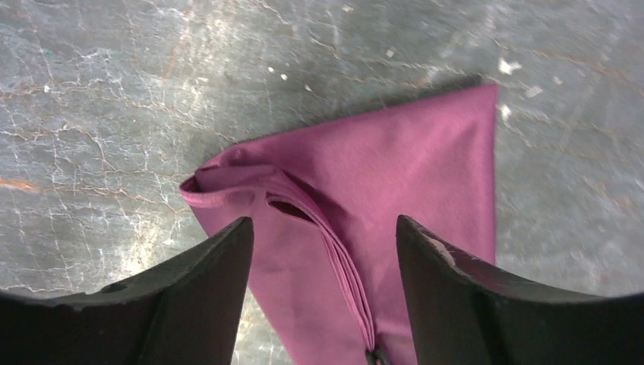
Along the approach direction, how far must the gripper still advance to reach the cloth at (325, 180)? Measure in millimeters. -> Close to 44 mm.
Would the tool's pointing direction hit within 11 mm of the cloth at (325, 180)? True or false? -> false
